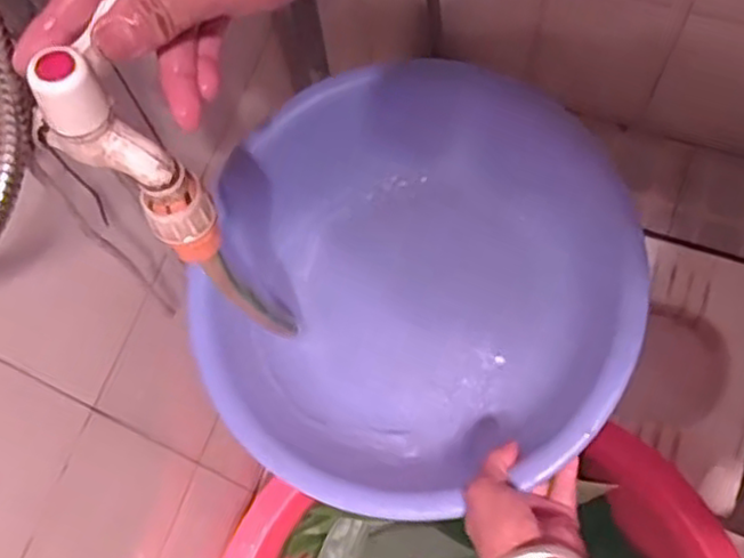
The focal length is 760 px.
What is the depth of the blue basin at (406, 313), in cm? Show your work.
Edges: (187, 290), (648, 290)
True size ~ 37.4 cm
Apparent size = 648 - 187 = 461 px
Depth = focal length * true size / apparent size = 760 * 37.4 / 461 = 61.7 cm
